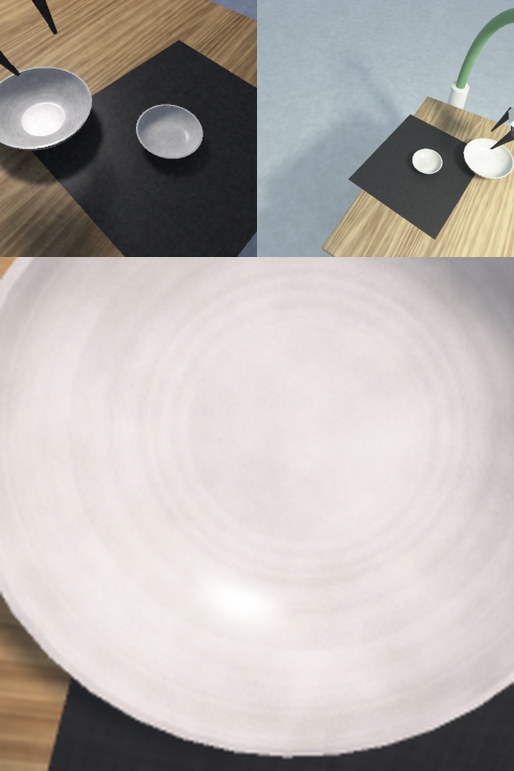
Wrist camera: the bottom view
What's the distance to the bowl near [296, 439] from the camera position?
11.5 in.
Let me know the depth of the spot at pixel [334, 512].
11.9 in.
So how far away from us is the spot at pixel [49, 395] in this picture?
10.6 in.
